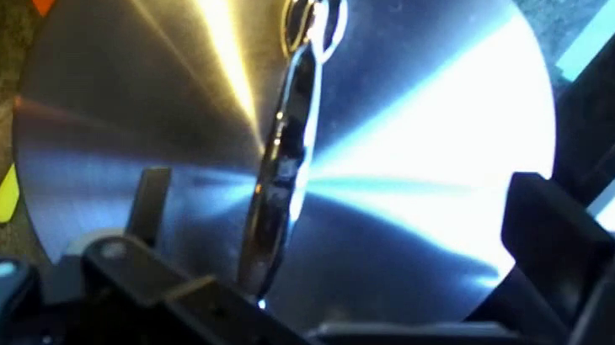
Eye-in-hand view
The distance from the camera to the thin arched handle at x=285, y=151 is 18.3 centimeters.
The 3D distance between the point at x=576, y=217 and the point at x=287, y=148 comes to 7.7 centimeters.
The z-distance from the camera to the point at x=576, y=217 is 14.1 centimeters.
Between the point at x=227, y=296 and the point at x=254, y=126, the one that comes first in depth is the point at x=227, y=296.
From where the picture was taken, the point at x=494, y=103 is about 20.2 centimeters away.
The distance from the camera to the point at x=196, y=27 is 18.6 centimeters.
The point at x=287, y=148 is at a depth of 18.3 centimeters.
Measured point to point, the point at x=227, y=296 and the thin arched handle at x=285, y=151 are 9.2 centimeters apart.
